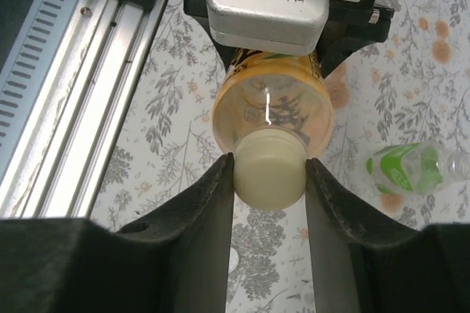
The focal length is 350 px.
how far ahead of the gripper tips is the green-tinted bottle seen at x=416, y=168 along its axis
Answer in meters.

roughly 0.134 meters

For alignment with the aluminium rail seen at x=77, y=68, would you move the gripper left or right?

left

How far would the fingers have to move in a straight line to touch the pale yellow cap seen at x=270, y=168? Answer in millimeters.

roughly 11 millimeters

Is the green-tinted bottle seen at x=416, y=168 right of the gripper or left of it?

right

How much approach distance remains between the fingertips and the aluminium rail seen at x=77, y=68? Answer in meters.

roughly 0.221 meters

